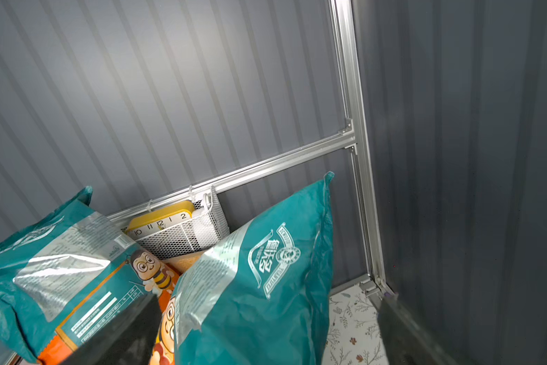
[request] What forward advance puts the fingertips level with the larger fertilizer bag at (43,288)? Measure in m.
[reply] roughly 0.143 meters
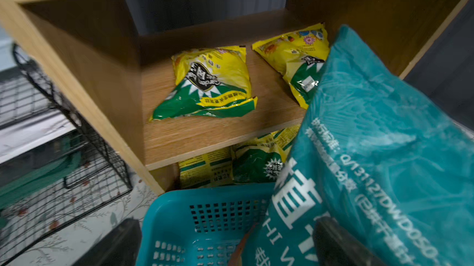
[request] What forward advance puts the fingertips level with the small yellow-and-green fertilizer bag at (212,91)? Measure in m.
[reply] roughly 0.129 meters
